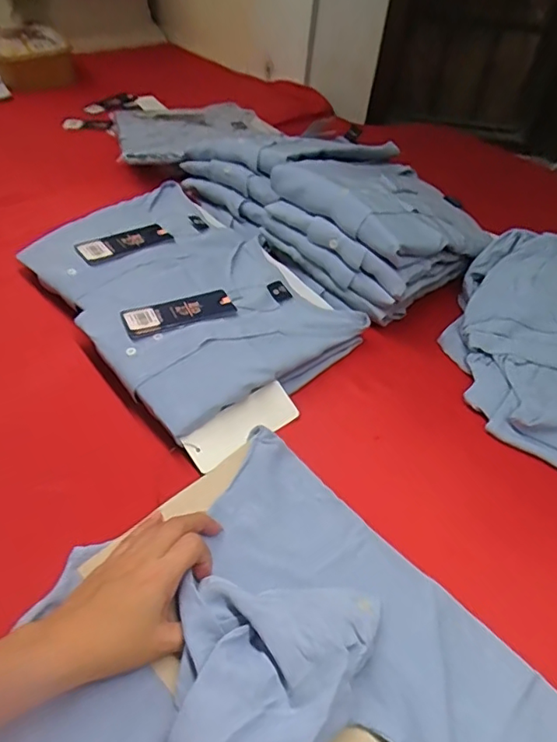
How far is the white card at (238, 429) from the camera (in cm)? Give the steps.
Opposite edges: (189, 456), (289, 396)
Real size ≈ 11.5 cm
Size in the image = √((289 - 189)² + (456 - 396)²) = 117 px
Focal length ≈ 560 px
Distance from the camera = focal length × real size / size in the image = 560 × 11.5 / 117 = 55.0 cm
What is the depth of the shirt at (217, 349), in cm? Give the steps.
Opposite edges: (161, 425), (363, 315)
Real size ≈ 26.0 cm
Size in the image = √((363 - 161)² + (425 - 315)²) = 230 px
Distance from the camera = focal length × real size / size in the image = 560 × 26.0 / 230 = 63.3 cm
